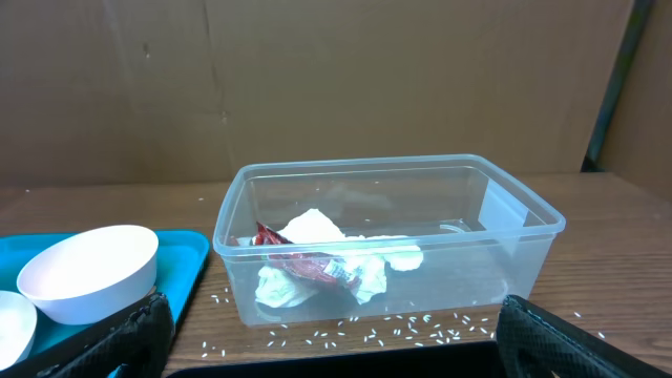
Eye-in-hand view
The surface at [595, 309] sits 0.340 m from the camera.
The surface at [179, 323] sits 0.329 m from the camera.
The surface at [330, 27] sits 0.530 m from the camera.
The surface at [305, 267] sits 0.293 m from the camera.
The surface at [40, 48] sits 0.528 m from the camera.
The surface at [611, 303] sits 0.346 m from the camera.
